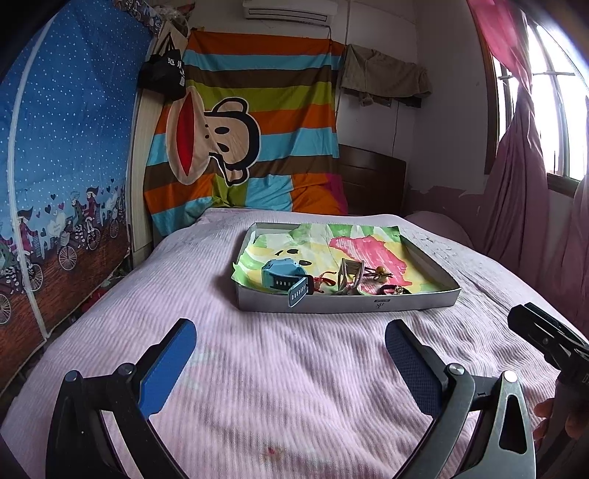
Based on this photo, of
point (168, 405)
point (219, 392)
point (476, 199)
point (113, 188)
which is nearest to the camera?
point (168, 405)

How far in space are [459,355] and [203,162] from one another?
1.41m

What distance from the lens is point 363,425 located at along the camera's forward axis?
0.15m

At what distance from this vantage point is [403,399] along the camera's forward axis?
17.6 centimetres

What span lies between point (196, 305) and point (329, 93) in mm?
1794

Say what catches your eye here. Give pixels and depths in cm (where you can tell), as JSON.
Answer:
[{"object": "bed", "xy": [257, 369], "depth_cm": 18.3}, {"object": "tray", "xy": [345, 307], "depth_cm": 27.3}, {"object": "buckle", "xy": [349, 275]}, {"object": "watch", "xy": [285, 280], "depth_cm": 26.7}]

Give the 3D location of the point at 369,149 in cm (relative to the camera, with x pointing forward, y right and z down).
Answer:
(161.0, 63.7, -86.8)

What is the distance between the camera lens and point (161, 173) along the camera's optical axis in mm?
1147

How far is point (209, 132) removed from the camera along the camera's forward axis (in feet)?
4.04

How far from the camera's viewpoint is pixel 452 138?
1106mm

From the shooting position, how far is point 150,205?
1180 mm

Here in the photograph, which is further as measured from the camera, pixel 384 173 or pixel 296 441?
pixel 384 173

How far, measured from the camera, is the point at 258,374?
0.18 metres

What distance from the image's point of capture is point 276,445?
0.12m

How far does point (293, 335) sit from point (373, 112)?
1.92 meters

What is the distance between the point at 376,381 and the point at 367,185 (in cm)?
171.4

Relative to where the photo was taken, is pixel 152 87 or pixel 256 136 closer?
pixel 152 87

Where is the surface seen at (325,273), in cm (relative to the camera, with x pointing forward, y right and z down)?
(36.9, 5.6, 2.8)
